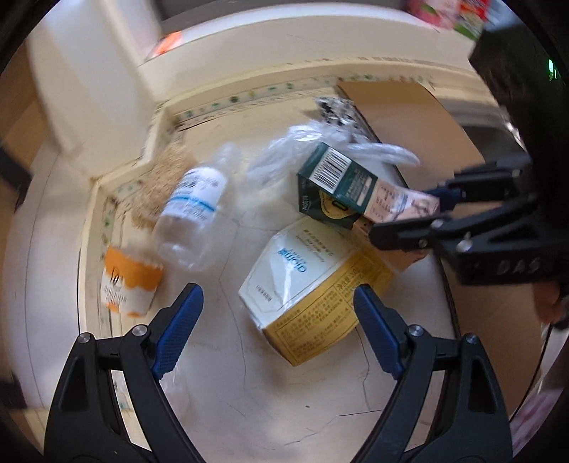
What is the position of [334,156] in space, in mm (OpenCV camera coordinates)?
(38, -47, 145)

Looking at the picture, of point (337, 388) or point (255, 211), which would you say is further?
point (255, 211)

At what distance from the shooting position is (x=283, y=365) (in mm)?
150

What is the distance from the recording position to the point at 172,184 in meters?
0.174

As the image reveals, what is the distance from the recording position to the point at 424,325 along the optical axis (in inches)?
5.68

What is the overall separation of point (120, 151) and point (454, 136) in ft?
1.371

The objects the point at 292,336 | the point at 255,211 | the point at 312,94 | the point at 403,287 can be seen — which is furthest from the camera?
the point at 312,94

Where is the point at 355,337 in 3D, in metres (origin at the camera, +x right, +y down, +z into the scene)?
(0.060, 0.091, 0.151)

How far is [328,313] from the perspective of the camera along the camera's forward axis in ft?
0.412

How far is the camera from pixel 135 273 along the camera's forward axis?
14.6 centimetres

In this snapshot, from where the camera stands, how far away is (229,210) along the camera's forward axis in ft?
0.684

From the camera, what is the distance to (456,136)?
0.680 feet

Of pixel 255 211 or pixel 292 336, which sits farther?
pixel 255 211

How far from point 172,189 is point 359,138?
19.2cm

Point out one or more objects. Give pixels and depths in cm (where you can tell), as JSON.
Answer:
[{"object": "yellow box", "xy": [313, 285], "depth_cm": 13.4}, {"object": "clear bottle", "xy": [193, 217]}]

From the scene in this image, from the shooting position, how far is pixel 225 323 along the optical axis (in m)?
0.168

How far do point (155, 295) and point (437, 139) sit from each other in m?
0.368

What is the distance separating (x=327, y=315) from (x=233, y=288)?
88mm
